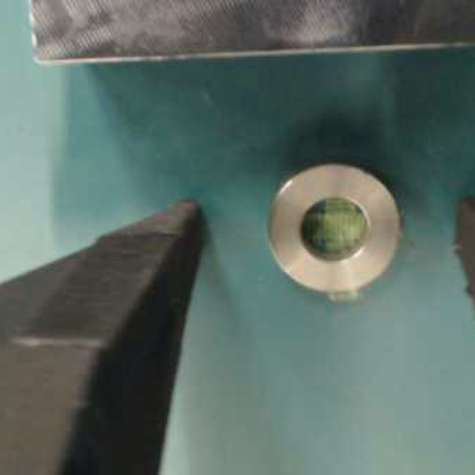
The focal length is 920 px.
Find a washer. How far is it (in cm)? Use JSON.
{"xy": [335, 228], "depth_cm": 16.8}
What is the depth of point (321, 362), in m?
0.176
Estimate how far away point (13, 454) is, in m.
0.078
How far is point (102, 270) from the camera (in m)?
0.113
